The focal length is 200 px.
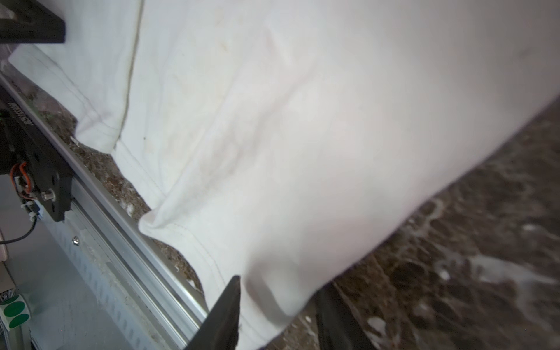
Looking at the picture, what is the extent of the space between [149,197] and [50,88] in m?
0.129

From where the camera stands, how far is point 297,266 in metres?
0.092

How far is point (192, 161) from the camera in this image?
0.092 metres

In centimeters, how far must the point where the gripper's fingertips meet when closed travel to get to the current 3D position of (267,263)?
1.2

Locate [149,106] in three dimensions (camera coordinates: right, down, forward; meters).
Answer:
(-0.080, -0.040, 0.122)

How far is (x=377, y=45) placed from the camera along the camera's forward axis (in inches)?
2.63

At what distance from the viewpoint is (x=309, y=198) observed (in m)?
0.085

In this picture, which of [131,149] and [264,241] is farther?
[131,149]

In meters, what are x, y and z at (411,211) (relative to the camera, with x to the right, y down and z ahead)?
(0.050, 0.012, 0.072)

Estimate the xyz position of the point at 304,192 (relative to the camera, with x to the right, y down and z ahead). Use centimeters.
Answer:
(1.2, 0.7, 8.5)

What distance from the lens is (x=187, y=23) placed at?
0.098 meters

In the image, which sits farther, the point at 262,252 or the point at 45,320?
the point at 45,320

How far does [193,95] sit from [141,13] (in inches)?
2.21

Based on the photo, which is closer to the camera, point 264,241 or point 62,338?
point 264,241

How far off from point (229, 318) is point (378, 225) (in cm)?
6.5

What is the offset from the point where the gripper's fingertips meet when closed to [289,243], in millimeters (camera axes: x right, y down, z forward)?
(5, -21, -3)

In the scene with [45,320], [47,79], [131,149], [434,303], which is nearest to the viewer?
[434,303]

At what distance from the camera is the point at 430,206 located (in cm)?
7.1

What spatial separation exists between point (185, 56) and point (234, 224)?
86 millimetres

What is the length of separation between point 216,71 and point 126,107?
0.263ft

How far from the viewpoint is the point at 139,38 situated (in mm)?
115

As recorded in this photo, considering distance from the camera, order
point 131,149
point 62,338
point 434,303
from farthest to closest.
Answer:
point 62,338
point 131,149
point 434,303

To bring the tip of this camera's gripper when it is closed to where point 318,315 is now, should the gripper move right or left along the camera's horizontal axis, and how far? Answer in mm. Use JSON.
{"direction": "right", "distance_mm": 19}

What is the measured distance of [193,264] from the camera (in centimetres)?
12.3

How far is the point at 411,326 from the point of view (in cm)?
8.2

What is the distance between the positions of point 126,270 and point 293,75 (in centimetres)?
22.1

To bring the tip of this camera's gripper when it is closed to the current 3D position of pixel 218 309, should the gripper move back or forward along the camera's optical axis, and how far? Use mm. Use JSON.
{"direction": "back", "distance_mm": 23}
